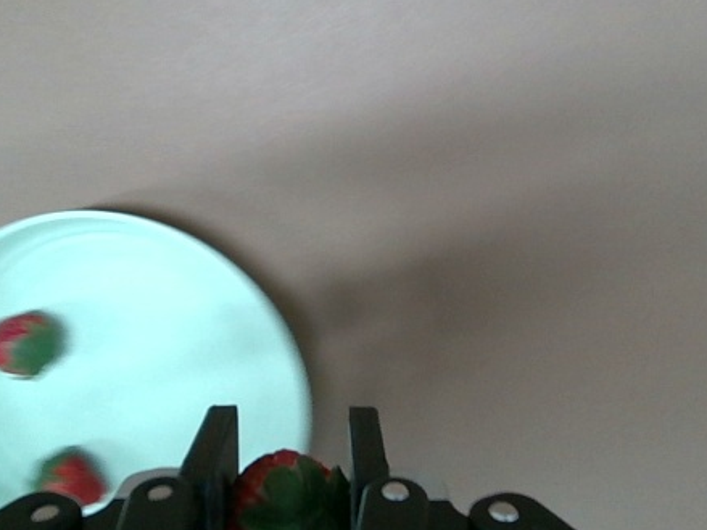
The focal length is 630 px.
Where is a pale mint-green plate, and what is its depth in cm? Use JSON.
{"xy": [173, 332], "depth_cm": 31.5}
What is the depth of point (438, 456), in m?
0.326
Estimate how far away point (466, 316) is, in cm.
30.9
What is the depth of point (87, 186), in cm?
30.7
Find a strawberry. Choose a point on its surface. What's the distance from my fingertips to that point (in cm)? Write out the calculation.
Where the fingertips would meet: at (291, 442), depth ≈ 16.4 cm
Strawberry: at (29, 337), depth ≈ 30.3 cm
Ahead = object depth − fingertip depth = 30.3 − 16.4 = 13.9 cm
Right of the fingertips ≈ -13.7 cm
Down from the fingertips ≈ 0.2 cm
Straight-line distance = √(ahead² + right² + down²) = √(13.9² + (-13.7)² + 0.2²) = 19.5 cm
